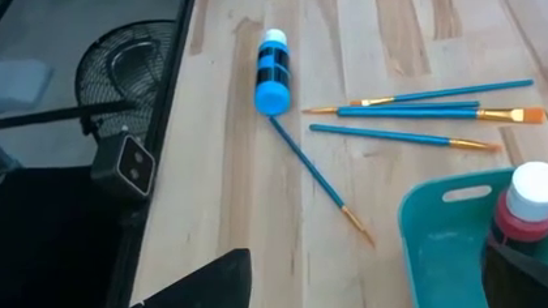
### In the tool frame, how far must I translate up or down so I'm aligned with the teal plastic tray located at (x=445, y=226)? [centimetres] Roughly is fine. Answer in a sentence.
Move the gripper 8 centimetres down.

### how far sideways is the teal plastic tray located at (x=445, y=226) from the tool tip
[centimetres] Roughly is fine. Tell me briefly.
From here, 7 centimetres to the right.

